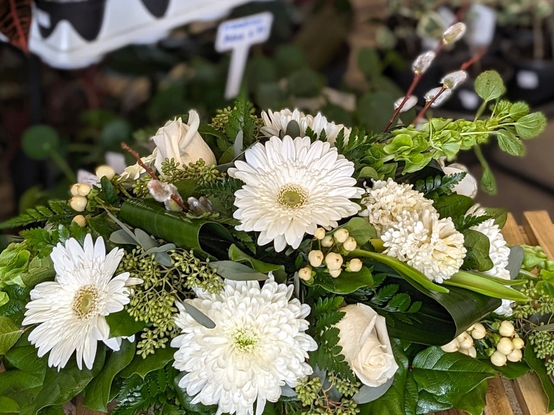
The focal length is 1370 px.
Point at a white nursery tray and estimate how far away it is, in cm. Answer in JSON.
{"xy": [181, 0], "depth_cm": 169.4}
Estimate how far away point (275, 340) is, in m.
1.13
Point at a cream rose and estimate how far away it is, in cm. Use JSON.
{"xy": [366, 345], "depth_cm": 114.1}
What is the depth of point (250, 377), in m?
1.12
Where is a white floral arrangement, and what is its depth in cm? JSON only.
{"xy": [261, 294], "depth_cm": 113.6}
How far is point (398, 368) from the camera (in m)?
1.18
